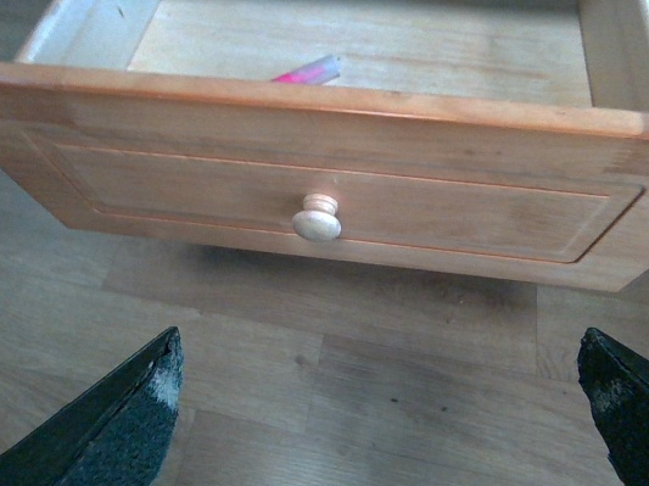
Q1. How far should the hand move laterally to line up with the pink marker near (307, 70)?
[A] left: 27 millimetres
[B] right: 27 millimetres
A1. A

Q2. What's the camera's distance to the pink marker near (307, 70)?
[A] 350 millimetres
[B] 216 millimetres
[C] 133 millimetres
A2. A

